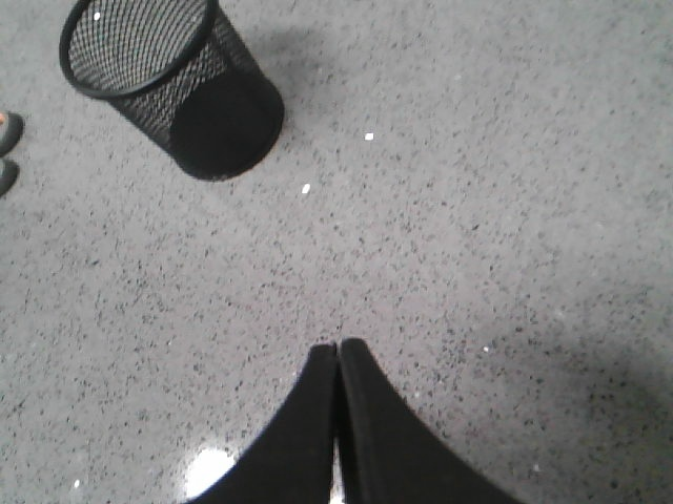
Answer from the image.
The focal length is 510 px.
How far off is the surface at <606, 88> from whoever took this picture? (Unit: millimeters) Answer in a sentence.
Relative to the camera, the surface at <606, 88> sits at a depth of 280 millimeters.
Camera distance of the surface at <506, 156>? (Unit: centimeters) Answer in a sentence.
Seen from the camera, the surface at <506, 156> lies at a depth of 28.2 centimeters.
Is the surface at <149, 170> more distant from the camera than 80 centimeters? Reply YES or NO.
NO
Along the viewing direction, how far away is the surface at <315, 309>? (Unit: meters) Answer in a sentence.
Measured from the camera, the surface at <315, 309> is 0.283 meters away.
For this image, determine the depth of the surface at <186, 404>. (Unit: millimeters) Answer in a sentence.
The surface at <186, 404> sits 284 millimeters from the camera.
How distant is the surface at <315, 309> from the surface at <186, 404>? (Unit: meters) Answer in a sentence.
From the surface at <186, 404> to the surface at <315, 309> it is 0.088 meters.
